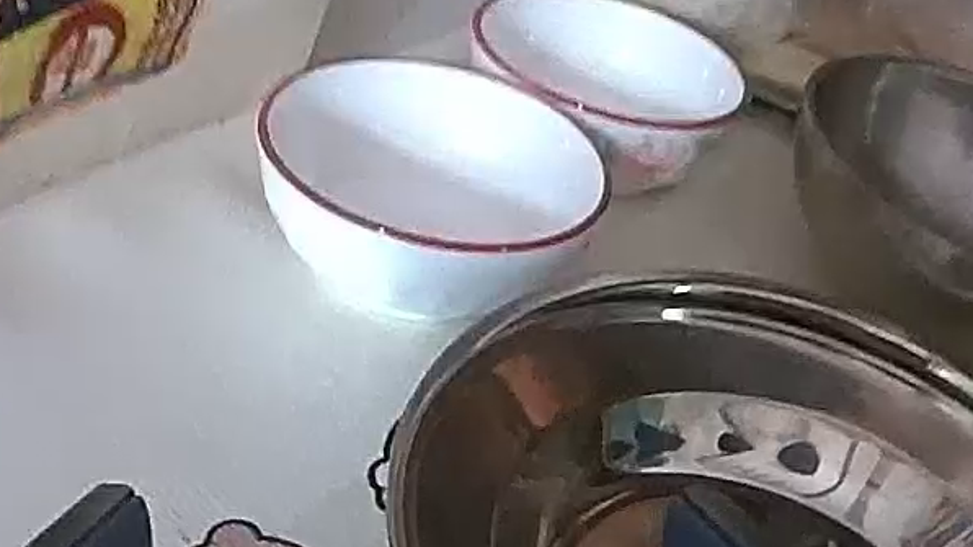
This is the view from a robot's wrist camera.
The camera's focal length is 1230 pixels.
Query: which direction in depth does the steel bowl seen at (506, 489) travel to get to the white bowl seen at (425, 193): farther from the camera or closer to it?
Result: Farther
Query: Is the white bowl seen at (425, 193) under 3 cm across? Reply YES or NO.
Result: NO
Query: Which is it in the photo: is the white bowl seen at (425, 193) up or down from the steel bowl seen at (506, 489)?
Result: Up
